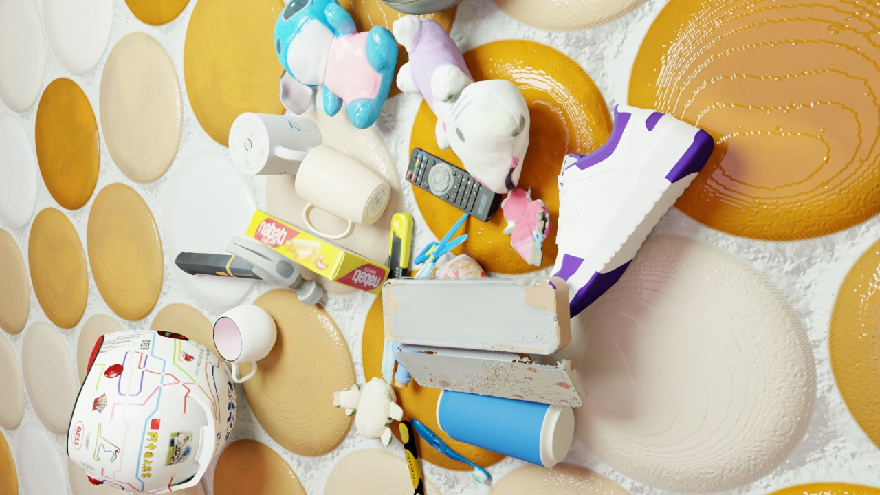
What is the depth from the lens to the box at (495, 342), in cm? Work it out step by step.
Edges: (383, 334), (570, 333)
Actual size across the view ≈ 19.8 cm
Size in the image = √((570 − 383)² + (334 − 333)²) = 187 px
Focal length ≈ 630 px
Distance = focal length × actual size ÷ size in the image = 630 × 19.8 ÷ 187 = 66.7 cm
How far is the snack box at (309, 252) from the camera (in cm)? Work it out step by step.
Edges: (249, 224), (382, 284)
Actual size across the view ≈ 19.6 cm
Size in the image = √((382 − 249)² + (284 − 224)²) = 146 px
Distance = focal length × actual size ÷ size in the image = 630 × 19.6 ÷ 146 = 84.6 cm
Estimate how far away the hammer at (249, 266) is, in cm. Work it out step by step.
Edges: (178, 254), (324, 293)
Actual size across the view ≈ 23.6 cm
Size in the image = √((324 − 178)² + (293 − 254)²) = 151 px
Distance = focal length × actual size ÷ size in the image = 630 × 23.6 ÷ 151 = 98.5 cm
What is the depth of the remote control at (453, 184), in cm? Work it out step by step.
Edges: (409, 161), (497, 209)
Actual size across the view ≈ 12.2 cm
Size in the image = √((497 − 409)² + (209 − 161)²) = 100 px
Distance = focal length × actual size ÷ size in the image = 630 × 12.2 ÷ 100 = 76.9 cm
